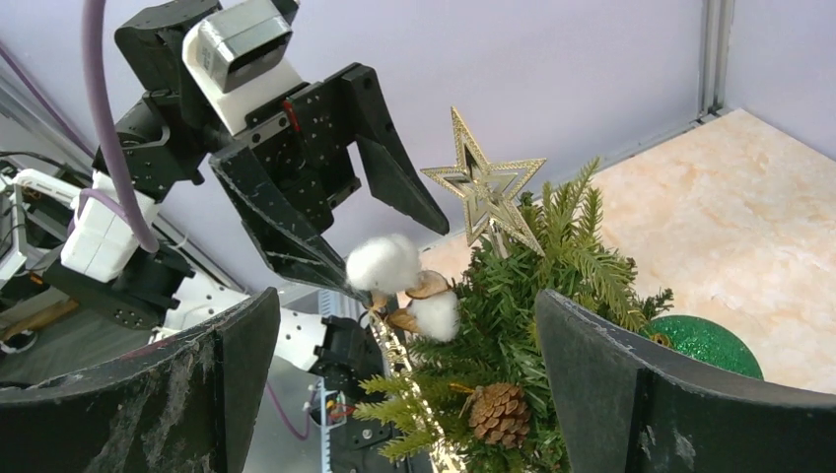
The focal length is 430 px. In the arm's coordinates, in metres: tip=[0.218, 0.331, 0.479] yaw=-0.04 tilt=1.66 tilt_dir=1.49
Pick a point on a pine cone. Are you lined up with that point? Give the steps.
Pine cone: pixel (500, 414)
Where the gripper would land if it went straight down: (505, 447)
Error right in the image ~ 0.002 m
Error up in the image ~ 0.014 m
Image right, in the arm's axes = (cos(yaw), sin(yaw)) = (cos(-0.04), sin(-0.04)) = (0.999, -0.040)
Image up, in the arm's axes = (-sin(yaw), cos(yaw)) = (0.040, 0.999)
Move = error right * image right + error up * image up = 0.002 * (0.999, -0.040) + 0.014 * (0.040, 0.999) = (0.003, 0.014) m
Target = tip + move = (0.218, 0.331) + (0.003, 0.014) = (0.221, 0.345) m
Length of the move = sqrt(0.003**2 + 0.014**2) = 0.014 m
Lined up (within 0.02 m)? 0.014 < 0.02, so yes
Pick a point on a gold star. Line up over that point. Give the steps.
Gold star: pixel (486, 182)
Where the gripper would land if it went straight down: (505, 447)
Error right in the image ~ 0.031 m (as if seen from straight overhead; perspective puts the point's pixel left of the landing spot)
Error up in the image ~ 0.097 m
Image right, in the arm's axes = (cos(yaw), sin(yaw)) = (cos(-0.04), sin(-0.04)) = (0.999, -0.040)
Image up, in the arm's axes = (-sin(yaw), cos(yaw)) = (0.040, 0.999)
Move = error right * image right + error up * image up = 0.031 * (0.999, -0.040) + 0.097 * (0.040, 0.999) = (0.035, 0.096) m
Target = tip + move = (0.218, 0.331) + (0.035, 0.096) = (0.253, 0.427) m
Length of the move = sqrt(0.035**2 + 0.096**2) = 0.102 m
Lined up before moving (within 0.02 m)? 0.102 >= 0.02, so no
